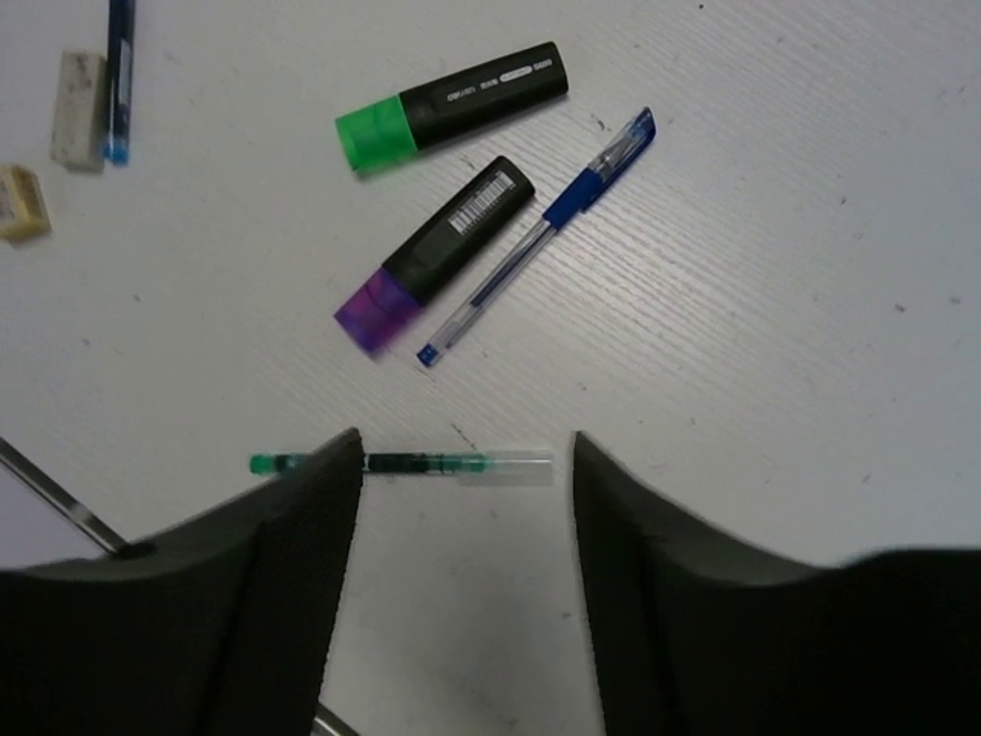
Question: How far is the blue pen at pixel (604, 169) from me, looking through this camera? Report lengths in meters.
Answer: approximately 0.263 m

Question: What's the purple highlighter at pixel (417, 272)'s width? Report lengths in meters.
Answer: approximately 0.026 m

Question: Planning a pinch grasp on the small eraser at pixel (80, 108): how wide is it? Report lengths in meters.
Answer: approximately 0.023 m

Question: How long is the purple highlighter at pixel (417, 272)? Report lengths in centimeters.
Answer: approximately 10.4 cm

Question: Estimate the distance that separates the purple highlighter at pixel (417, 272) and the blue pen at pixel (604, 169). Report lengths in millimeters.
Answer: approximately 94 mm

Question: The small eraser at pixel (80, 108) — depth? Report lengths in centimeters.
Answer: approximately 28.9 cm

